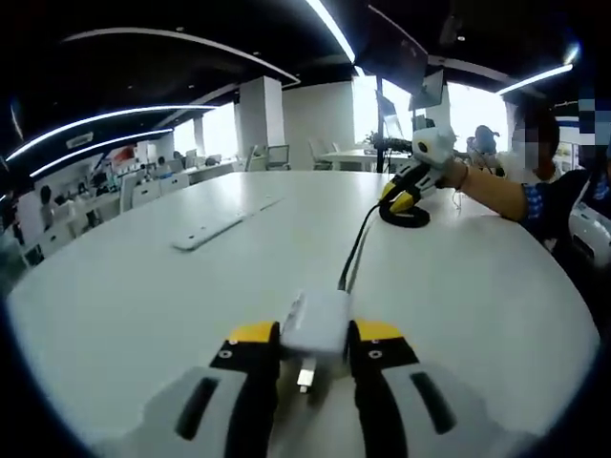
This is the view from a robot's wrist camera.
Query: Less than 70 millimetres from the camera: is that where the point at [247, 295] is?
A) Yes
B) No
Result: B
Query: Assess if the point at [449, 107] is at a larger distance from the camera than the point at [451, 273].
A) Yes
B) No
Result: A
Query: Under 200 millimetres from the camera, the point at [204, 315]?
A) No
B) Yes
Result: B
